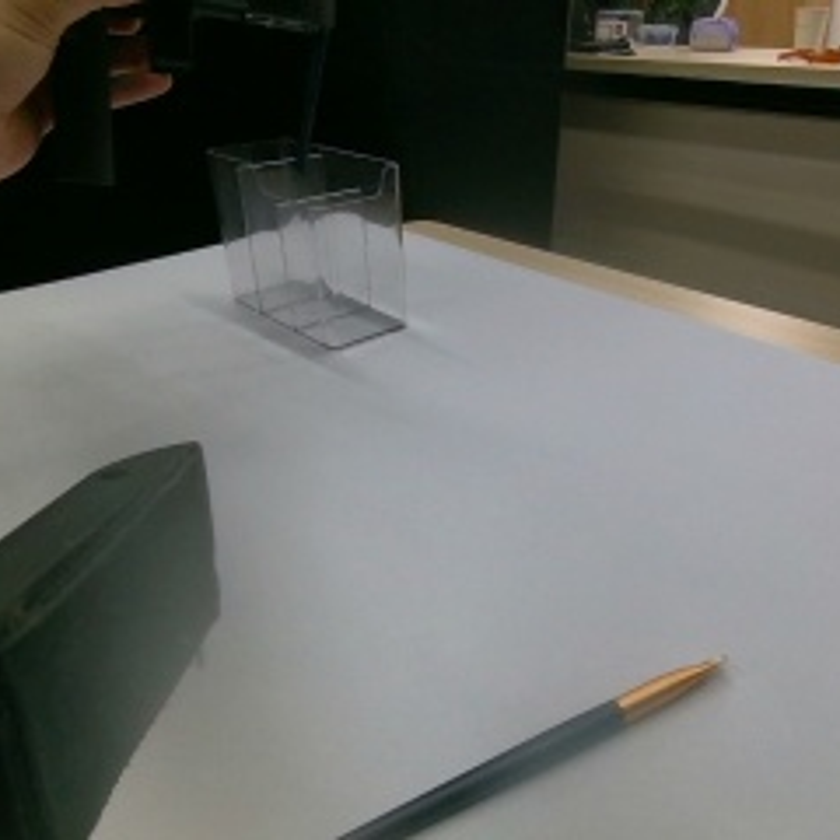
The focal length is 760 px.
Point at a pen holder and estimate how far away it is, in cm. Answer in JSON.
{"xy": [309, 211], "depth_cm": 41.9}
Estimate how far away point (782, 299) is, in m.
1.61
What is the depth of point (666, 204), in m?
1.71
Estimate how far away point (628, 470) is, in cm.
34.0
